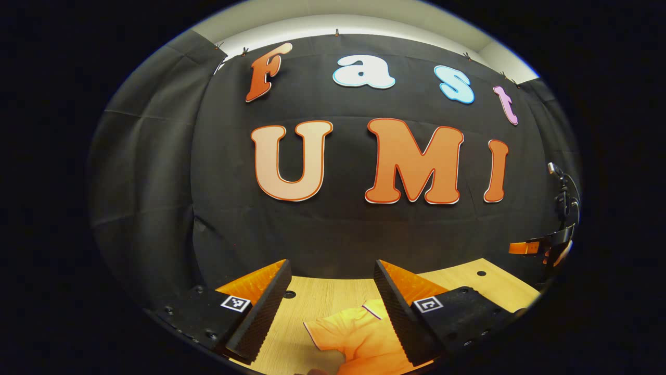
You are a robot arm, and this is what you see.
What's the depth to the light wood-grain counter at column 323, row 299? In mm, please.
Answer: 481 mm
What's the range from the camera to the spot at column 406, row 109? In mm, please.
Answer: 479 mm
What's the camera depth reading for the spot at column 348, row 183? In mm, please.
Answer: 566 mm
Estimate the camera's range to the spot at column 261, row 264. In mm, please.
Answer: 630 mm
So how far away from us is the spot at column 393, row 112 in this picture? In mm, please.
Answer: 492 mm
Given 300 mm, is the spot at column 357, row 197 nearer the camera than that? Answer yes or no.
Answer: no
